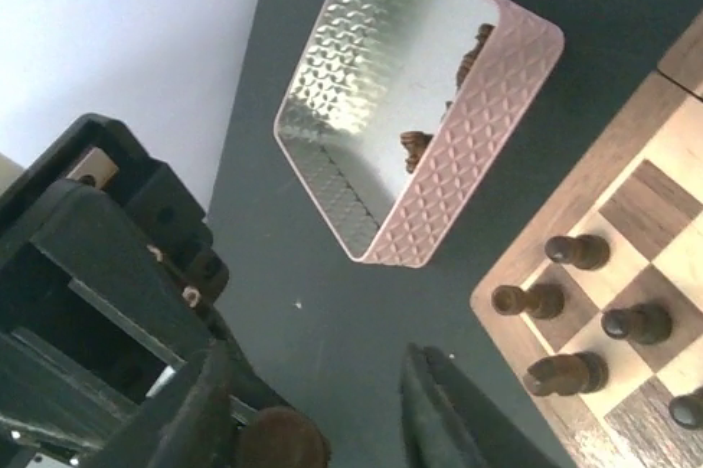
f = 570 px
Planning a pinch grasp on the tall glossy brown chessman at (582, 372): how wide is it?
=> Maybe 1.6 cm.
